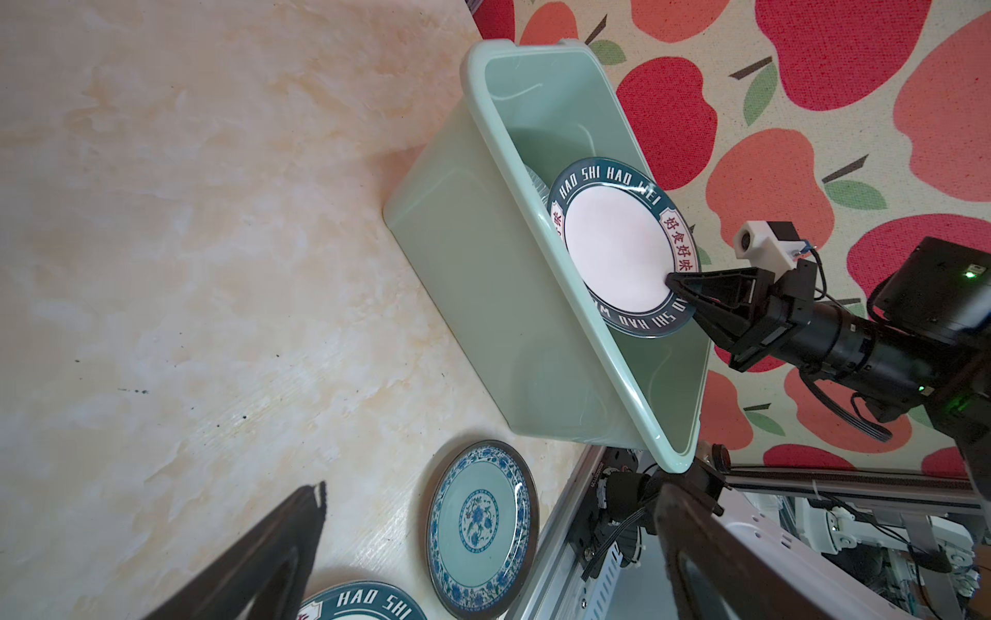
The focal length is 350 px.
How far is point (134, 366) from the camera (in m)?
0.227
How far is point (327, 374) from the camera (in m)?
0.303
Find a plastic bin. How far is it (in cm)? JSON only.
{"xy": [579, 382], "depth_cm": 30.6}
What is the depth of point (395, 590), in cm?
28.0
